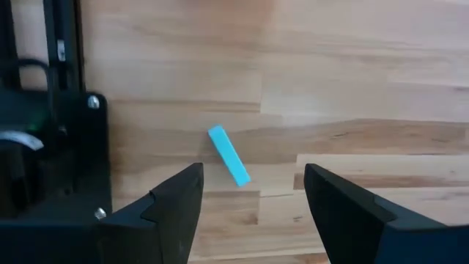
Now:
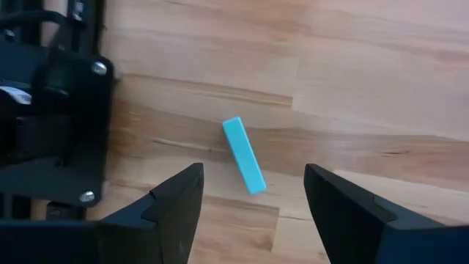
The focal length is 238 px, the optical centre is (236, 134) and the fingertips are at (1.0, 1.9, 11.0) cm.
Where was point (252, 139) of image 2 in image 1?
[233, 141]
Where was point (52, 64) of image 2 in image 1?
[53, 109]
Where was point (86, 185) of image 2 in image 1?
[97, 205]
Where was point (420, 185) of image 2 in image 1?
[357, 155]
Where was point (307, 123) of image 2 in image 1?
[273, 122]
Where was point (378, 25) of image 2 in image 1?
[318, 39]
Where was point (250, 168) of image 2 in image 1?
[236, 165]
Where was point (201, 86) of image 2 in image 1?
[184, 103]
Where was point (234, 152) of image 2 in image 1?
[220, 154]
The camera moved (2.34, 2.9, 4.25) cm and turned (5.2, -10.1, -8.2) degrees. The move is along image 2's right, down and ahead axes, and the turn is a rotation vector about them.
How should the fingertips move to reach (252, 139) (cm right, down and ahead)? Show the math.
In image 1: (233, 141)
Lens distortion: small
Without the rotation = (233, 141) rotated by (-5.2, 10.1, 8.2) degrees = (273, 165)
Disparity in y = 165 - 139 = 26 px
Pixels from centre = 165 - 134 = 31 px
Depth = (focal length * move down - pixels from centre * move ahead) / disparity = (238 * 2.9 - 31 * 4.25) / 26 = (690.2 - 131.75) / 26 = 558.45 / 26 = 21.5 cm
Right of the camera = (x - centre x) * depth / focal length = (252 - 236) * 21.5 / 238 = 1.4 cm
Down from the camera = (y - centre y) * depth / focal length = (139 - 134) * 21.5 / 238 = 0.5 cm
From the fingertips = (right, down, depth) - fingertips = (1.4, 0.5, 21.5) - (1.0, 1.9, 11.0) = (0.4, -1.4, 10.5) cm
Between the fingers? no
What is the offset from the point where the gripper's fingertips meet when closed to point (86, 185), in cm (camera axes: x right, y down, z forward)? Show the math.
In image 1: (97, 205)
Lens distortion: small
Without the rotation = (97, 205) rotated by (-5.2, 10.1, 8.2) degrees = (136, 205)
Disparity in x = 136 - 86 = 50 px
Pixels from centre = 136 - 236 = -100 px
Depth = (focal length * move right - pixels from centre * move ahead) / disparity = (238 * 2.34 - (-100) * 4.25) / 50 = (556.92 - (-425)) / 50 = 981.92 / 50 = 19.6 cm
Right of the camera ≈ -12.5 cm
Down from the camera ≈ 4.3 cm
From the fingertips = (right, down, depth) - fingertips = (-12.5, 4.3, 19.6) - (1.0, 1.9, 11.0) = (-13.5, 2.4, 8.6) cm
Between the fingers? no
